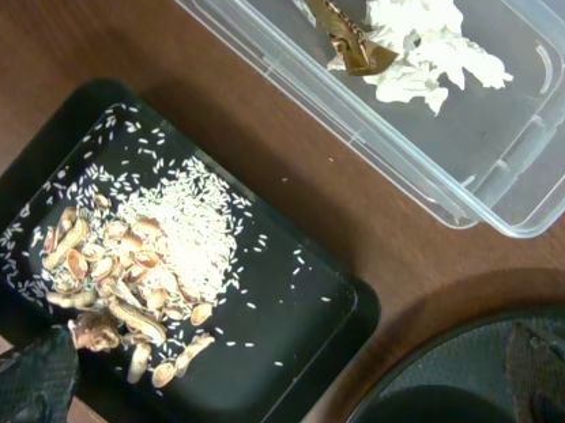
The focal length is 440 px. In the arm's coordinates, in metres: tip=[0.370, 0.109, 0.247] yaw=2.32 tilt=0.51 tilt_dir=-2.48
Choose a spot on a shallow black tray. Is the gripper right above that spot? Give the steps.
Shallow black tray: pixel (241, 395)
Where the gripper would land: (278, 253)
Gap right in the image ≈ -0.028 m
Gap up in the image ≈ -0.111 m
Image right, in the arm's axes = (cos(yaw), sin(yaw)) = (cos(2.32), sin(2.32)) = (-0.681, 0.732)
Image up, in the arm's axes = (-sin(yaw), cos(yaw)) = (-0.732, -0.681)
Move = gap right × image right + gap up × image up = -0.028 × (-0.681, 0.732) + (-0.111) × (-0.732, -0.681) = (0.100, 0.055) m
New position = tip + move = (0.370, 0.109) + (0.100, 0.055) = (0.470, 0.164) m
Length of the move = √(0.100² + 0.055²) = 0.114 m
Lined up (within 0.02 m)? 0.114 ≥ 0.02, so no
